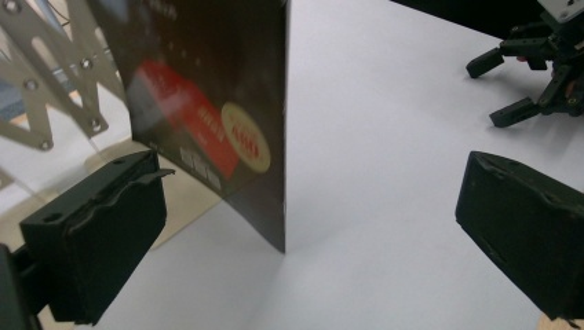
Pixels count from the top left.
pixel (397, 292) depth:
23.4 centimetres.
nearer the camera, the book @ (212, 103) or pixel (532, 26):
The book @ (212, 103).
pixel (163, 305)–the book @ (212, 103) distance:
16.2 centimetres.
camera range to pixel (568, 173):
30.8 centimetres.
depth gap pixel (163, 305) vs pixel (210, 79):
6.9 centimetres.
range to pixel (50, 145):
27.6 centimetres.
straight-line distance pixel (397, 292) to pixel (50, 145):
33.3 centimetres.
